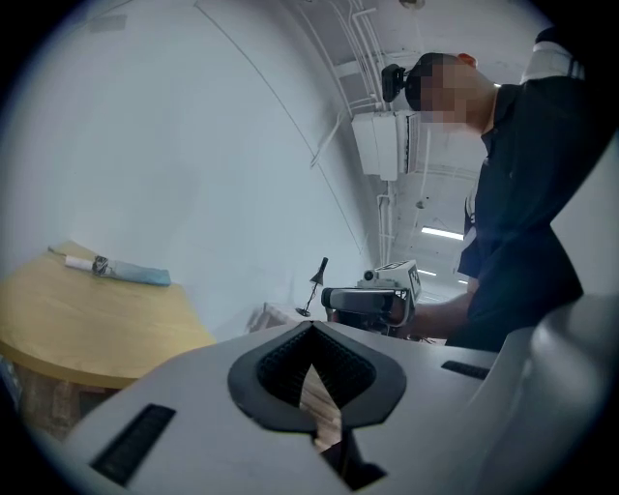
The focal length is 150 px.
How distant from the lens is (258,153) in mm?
846

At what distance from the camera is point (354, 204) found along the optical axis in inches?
97.84

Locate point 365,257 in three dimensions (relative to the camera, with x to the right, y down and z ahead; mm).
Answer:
(1595, 285, 4064)

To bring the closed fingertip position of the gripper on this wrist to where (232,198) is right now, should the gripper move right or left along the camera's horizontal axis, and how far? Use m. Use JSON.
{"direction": "left", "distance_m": 0.468}

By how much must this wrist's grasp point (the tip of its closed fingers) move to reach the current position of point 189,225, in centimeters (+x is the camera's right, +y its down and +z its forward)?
(-62.4, -16.6, 50.8)

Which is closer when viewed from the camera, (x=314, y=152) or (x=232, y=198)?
(x=232, y=198)

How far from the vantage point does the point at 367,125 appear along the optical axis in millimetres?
1363

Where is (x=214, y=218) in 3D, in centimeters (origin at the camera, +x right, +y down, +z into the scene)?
(-53.4, -16.2, 72.5)

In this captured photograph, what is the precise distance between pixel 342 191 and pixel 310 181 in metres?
0.796

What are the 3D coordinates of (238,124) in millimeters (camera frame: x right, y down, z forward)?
(-429, -745, 670)

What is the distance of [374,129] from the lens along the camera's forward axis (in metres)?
1.369

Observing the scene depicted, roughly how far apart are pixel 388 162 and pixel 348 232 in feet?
4.157

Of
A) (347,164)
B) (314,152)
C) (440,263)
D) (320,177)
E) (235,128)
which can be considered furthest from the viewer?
(440,263)

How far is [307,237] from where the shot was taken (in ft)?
4.961

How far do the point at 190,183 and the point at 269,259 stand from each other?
75.8 cm

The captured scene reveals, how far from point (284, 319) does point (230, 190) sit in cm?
90.4

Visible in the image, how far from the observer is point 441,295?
578.8 cm

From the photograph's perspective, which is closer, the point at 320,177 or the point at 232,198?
the point at 232,198

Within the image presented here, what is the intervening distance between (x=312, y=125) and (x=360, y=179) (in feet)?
5.343

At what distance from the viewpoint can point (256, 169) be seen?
871mm

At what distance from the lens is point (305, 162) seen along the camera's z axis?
1.231m

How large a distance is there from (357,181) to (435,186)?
187.8 cm

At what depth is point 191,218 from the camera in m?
0.620

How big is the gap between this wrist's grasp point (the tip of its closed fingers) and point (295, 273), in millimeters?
1386

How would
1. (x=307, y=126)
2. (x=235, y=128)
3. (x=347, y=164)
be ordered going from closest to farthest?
(x=235, y=128) < (x=307, y=126) < (x=347, y=164)

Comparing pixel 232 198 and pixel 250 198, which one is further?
pixel 250 198

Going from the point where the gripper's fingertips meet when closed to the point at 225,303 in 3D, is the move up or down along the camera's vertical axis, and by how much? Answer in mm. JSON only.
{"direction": "down", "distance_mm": 322}
